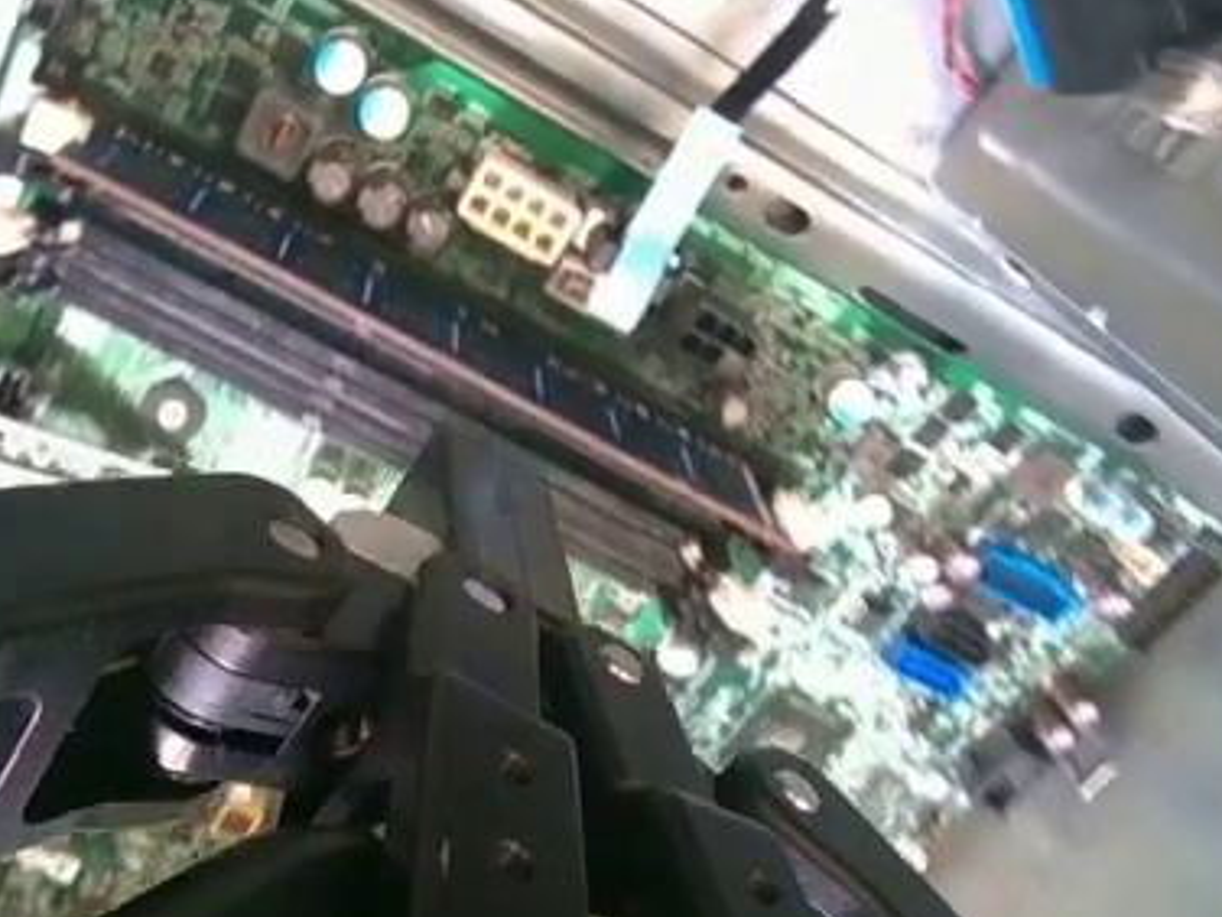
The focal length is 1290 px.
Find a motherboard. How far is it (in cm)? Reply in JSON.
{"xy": [307, 252], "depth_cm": 20.4}
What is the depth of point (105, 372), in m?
0.24
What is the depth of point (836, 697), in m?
0.27
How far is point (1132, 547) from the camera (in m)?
0.25
